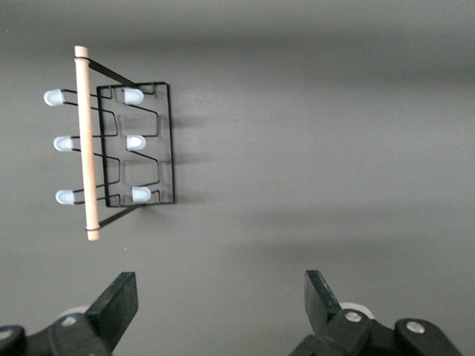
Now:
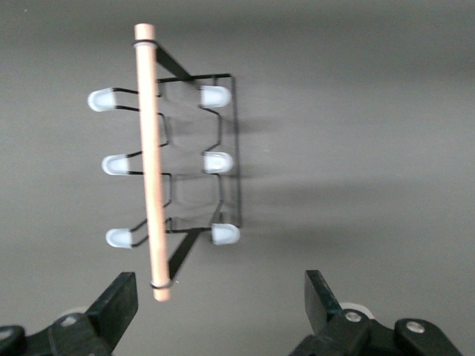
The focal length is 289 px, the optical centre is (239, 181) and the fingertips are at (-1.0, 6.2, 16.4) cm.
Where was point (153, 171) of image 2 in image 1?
[86, 146]
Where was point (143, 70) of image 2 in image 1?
[79, 77]
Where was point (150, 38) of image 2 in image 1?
[84, 56]
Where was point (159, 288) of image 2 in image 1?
[91, 230]
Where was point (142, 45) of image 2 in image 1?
[78, 60]
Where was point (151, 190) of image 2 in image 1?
[84, 159]
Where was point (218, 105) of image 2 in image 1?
[136, 103]
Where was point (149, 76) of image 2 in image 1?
[83, 81]
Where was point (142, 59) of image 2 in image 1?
[79, 70]
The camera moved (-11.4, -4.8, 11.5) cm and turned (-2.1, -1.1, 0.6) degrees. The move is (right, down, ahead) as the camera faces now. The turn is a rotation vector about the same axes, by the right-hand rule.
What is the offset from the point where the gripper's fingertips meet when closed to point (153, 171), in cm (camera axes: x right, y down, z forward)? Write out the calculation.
In image 1: (86, 146)
Lens distortion: small
Without the rotation = (86, 146) rotated by (2.1, 1.1, -0.6) degrees = (92, 137)
Shift in x = 92 − 153 = -61 px
Pixels from centre = 92 − 239 = -147 px
Depth = (focal length × move right − pixels from centre × move ahead) / shift = (289 × (-11.4) − (-147) × 11.5) / (-61) = (-3294.6 − (-1690.5)) / (-61) = -1604.1 / (-61) = 26.3 cm
Right of the camera = (x − centre x) × depth / focal length = (153 − 239) × 26.3 / 289 = -7.8 cm
Down from the camera = (y − centre y) × depth / focal length = (171 − 181) × 26.3 / 289 = -0.9 cm
From the fingertips = (right, down, depth) − fingertips = (-7.8, -0.9, 26.3) − (-1.0, 6.2, 16.4) = (-6.8, -7.1, 9.9) cm
Between the fingers? no
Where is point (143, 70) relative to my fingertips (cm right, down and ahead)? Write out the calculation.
In image 1: (79, 77)
Lens distortion: small
Without the rotation = (79, 77) rotated by (2.1, 1.1, -0.6) degrees = (83, 68)
Shift in x = 83 − 143 = -60 px
Pixels from centre = 83 − 239 = -156 px
Depth = (focal length × move right − pixels from centre × move ahead) / shift = (289 × (-11.4) − (-156) × 11.5) / (-60) = (-3294.6 − (-1794)) / (-60) = -1500.6 / (-60) = 25.0 cm
Right of the camera = (x − centre x) × depth / focal length = (143 − 239) × 25.0 / 289 = -8.3 cm
Down from the camera = (y − centre y) × depth / focal length = (70 − 181) × 25.0 / 289 = -9.6 cm
From the fingertips = (right, down, depth) − fingertips = (-8.3, -9.6, 25.0) − (-1.0, 6.2, 16.4) = (-7.3, -15.8, 8.6) cm
Between the fingers? no
